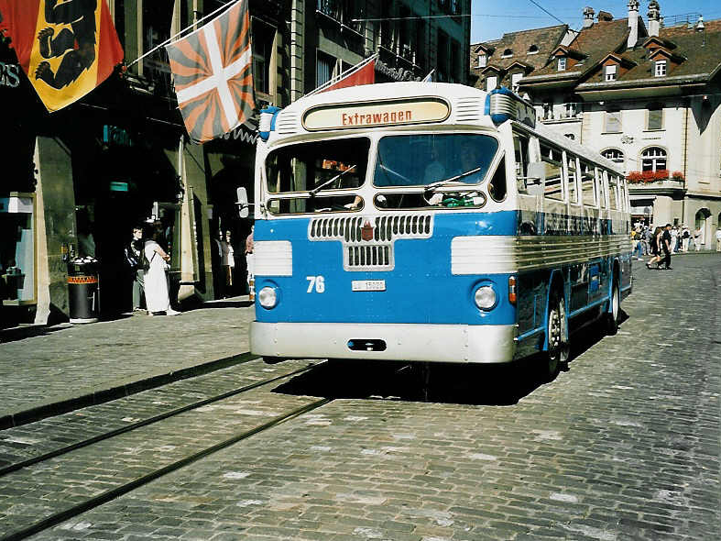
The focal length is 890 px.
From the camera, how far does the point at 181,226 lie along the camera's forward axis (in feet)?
67.3

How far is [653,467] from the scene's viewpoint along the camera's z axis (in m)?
6.07

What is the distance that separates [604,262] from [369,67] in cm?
870

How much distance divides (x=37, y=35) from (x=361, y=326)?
8.37 m

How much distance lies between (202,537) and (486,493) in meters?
1.76

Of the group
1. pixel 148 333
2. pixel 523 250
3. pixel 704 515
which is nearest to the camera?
pixel 704 515

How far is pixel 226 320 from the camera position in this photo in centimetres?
1620

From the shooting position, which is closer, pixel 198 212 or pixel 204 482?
pixel 204 482

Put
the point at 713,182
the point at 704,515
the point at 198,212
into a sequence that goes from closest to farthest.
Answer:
the point at 704,515 < the point at 198,212 < the point at 713,182

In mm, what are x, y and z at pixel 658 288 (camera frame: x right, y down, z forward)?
(8497, 510, 25491)

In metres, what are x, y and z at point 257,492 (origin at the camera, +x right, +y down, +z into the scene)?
(-0.62, 1.35, 5.41)

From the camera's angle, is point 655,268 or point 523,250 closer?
point 523,250

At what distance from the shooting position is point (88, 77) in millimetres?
14145

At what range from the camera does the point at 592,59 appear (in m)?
71.2

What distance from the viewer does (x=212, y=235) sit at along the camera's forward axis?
22241 mm

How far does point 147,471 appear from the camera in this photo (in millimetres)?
5946

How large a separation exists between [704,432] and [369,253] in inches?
127

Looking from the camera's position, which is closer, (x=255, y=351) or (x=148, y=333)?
(x=255, y=351)

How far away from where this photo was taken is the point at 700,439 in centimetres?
692

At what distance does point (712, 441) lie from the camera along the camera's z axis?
686cm

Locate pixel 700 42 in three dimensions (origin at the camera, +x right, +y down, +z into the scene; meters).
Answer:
(24.78, -16.60, 65.13)

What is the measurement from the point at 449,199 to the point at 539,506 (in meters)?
3.53

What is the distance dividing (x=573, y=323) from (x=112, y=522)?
24.5ft
